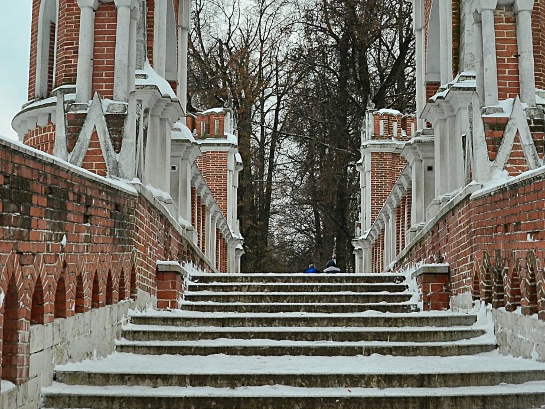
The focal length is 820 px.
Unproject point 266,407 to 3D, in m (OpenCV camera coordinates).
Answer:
(-0.04, 1.52, 6.16)

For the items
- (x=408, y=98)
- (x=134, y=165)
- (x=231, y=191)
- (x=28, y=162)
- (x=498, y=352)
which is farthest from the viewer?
(x=408, y=98)

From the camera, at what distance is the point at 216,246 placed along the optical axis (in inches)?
846

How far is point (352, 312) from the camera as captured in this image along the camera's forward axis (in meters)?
9.19

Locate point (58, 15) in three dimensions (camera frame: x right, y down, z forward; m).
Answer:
(-4.29, -3.82, 16.99)

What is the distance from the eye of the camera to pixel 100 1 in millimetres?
12420

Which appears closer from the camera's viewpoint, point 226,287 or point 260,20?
point 226,287

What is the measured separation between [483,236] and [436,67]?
879cm

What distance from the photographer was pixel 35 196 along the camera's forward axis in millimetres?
6167

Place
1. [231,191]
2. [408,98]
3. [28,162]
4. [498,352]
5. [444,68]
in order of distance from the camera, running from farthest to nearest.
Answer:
[408,98]
[231,191]
[444,68]
[498,352]
[28,162]

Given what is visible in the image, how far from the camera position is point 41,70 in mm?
17340

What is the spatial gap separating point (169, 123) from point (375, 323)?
21.4 ft

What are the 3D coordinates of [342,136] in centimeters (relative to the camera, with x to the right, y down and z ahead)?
(251, -239, 2881)

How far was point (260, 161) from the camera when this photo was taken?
30417mm

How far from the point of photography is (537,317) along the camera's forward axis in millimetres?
6715

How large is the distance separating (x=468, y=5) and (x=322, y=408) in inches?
321

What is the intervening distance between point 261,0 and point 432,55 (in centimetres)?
1643

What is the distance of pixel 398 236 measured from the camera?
19.0 m

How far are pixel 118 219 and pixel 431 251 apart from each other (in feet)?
16.3

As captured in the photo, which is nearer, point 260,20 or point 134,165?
point 134,165

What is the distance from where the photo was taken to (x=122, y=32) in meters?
12.0

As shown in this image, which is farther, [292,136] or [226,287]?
[292,136]

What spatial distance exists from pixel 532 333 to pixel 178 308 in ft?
14.4
